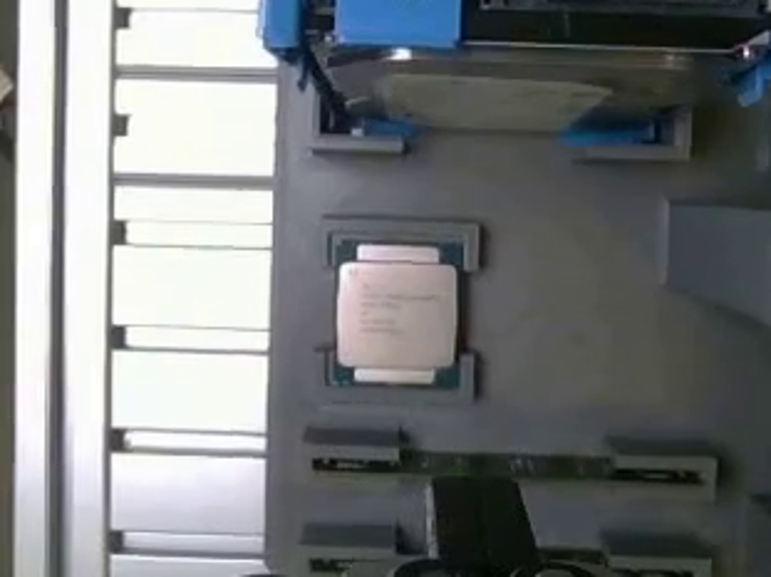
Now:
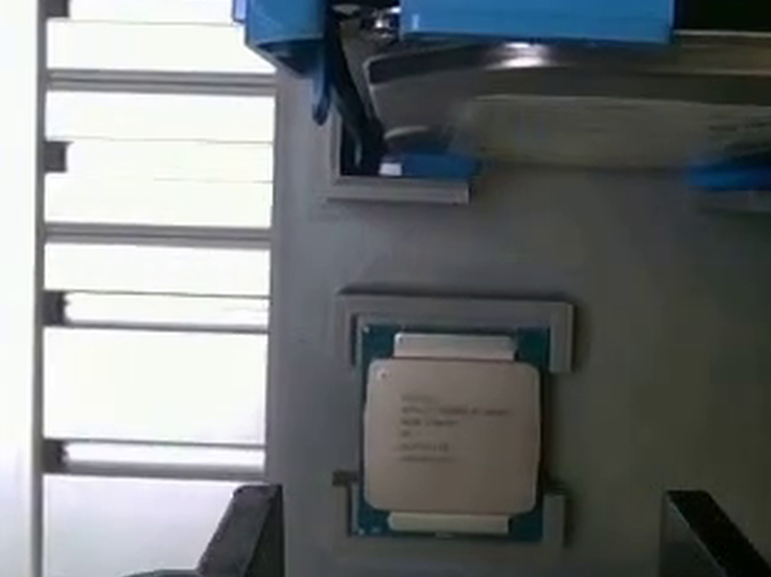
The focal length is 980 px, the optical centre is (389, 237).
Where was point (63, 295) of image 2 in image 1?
[126, 224]
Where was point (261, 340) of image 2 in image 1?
[268, 253]
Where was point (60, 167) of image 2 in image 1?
[124, 132]
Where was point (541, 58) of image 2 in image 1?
[407, 54]
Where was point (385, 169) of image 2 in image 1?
[353, 132]
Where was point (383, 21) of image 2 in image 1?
[329, 37]
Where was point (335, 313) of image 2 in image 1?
[318, 231]
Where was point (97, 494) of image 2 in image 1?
[151, 364]
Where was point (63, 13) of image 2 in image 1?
[126, 25]
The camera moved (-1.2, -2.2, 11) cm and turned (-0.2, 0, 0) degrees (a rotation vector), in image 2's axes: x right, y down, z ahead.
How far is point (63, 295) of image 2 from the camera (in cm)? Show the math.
Match in image 1: (126, 224)
Lens distortion: small
Corrected for the turn = (126, 224) rotated by (0.2, 0, 0) degrees = (126, 221)
Parallax in y = 221 - 295 = -74 px
Pixels from centre = 221 - 237 = -16 px
Depth = (focal length * move down - pixels from centre * move ahead) / parallax = (980 * (-2.2) - (-16) * 11) / (-74) = (-2156 - (-176)) / (-74) = -1980 / (-74) = 26.8 cm
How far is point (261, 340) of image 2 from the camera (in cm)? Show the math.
Match in image 1: (268, 253)
Lens distortion: small
Corrected for the turn = (268, 253) rotated by (0.2, 0, 0) degrees = (268, 250)
Parallax in y = 250 - 340 = -90 px
Pixels from centre = 250 - 237 = 13 px
Depth = (focal length * move down - pixels from centre * move ahead) / parallax = (980 * (-2.2) - 13 * 11) / (-90) = (-2156 - 143) / (-90) = -2299 / (-90) = 25.5 cm
